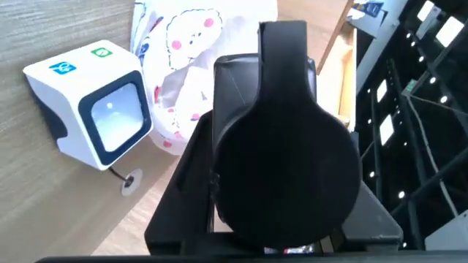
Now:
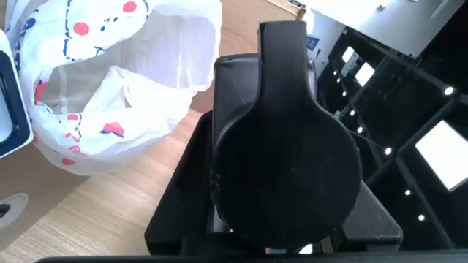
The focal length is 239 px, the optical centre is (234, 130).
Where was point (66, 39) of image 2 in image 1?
[169, 54]
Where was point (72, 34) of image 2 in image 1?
[171, 50]
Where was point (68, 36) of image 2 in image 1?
[169, 52]
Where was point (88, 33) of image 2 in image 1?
[181, 47]
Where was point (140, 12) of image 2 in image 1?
[216, 26]
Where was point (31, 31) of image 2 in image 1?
[147, 53]
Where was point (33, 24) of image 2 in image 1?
[147, 47]
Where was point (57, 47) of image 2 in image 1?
[164, 61]
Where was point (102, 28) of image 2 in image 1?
[191, 42]
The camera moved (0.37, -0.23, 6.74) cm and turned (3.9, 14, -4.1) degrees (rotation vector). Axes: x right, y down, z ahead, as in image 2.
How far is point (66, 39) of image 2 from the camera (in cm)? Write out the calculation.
In image 1: (169, 54)
Lens distortion: small
Without the rotation = (169, 54) rotated by (-3.9, -14, 4.1) degrees = (108, 58)
Disparity in x = 108 − 66 = 42 px
Pixels from centre = 108 − 234 = -126 px
Depth = (focal length × move right − pixels from centre × move ahead) ÷ disparity = (239 × 0.37 − (-126) × 6.74) ÷ 42 = (88.43 − (-849.24)) ÷ 42 = 937.67 ÷ 42 = 22.3 cm
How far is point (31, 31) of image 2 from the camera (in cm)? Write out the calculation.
In image 1: (147, 53)
Lens distortion: too large to triangulate
Depth by eye ≈ 21.7 cm
